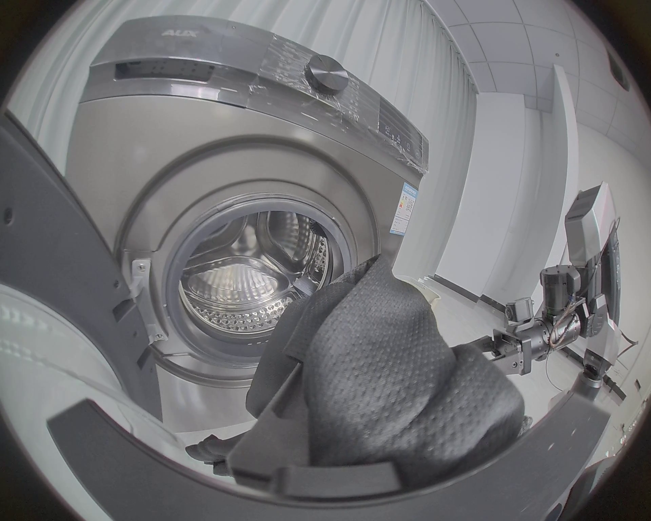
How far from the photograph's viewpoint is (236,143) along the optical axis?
0.17 m

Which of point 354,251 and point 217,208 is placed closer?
point 217,208

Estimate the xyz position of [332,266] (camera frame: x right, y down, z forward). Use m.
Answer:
(0.016, 0.014, 0.365)

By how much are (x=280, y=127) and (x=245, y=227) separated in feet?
1.15

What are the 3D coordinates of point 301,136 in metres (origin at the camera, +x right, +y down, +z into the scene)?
(-0.029, -0.155, 0.194)

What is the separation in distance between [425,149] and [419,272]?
1869mm

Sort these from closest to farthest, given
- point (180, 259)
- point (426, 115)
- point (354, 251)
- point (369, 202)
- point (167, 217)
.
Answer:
1. point (167, 217)
2. point (180, 259)
3. point (369, 202)
4. point (354, 251)
5. point (426, 115)

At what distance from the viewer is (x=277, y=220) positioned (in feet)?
1.69

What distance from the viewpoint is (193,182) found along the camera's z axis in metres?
0.16

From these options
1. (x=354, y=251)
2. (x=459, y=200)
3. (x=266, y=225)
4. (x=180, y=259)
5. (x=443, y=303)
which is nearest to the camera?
(x=180, y=259)

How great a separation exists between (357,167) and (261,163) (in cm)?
14.6

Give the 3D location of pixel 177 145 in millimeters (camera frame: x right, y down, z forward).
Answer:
(-153, -118, 129)

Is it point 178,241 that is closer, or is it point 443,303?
point 178,241

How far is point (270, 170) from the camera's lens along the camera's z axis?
202mm

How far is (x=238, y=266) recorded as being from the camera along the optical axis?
522 millimetres

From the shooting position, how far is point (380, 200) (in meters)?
0.31

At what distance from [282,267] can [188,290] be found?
0.31 meters

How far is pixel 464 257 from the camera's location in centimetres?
181.5

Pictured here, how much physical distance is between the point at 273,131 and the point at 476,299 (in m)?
2.56

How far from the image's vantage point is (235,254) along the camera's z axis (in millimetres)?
496

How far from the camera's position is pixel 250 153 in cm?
17.9

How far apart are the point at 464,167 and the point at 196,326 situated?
256.8 cm

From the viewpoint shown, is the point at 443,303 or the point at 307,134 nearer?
the point at 307,134
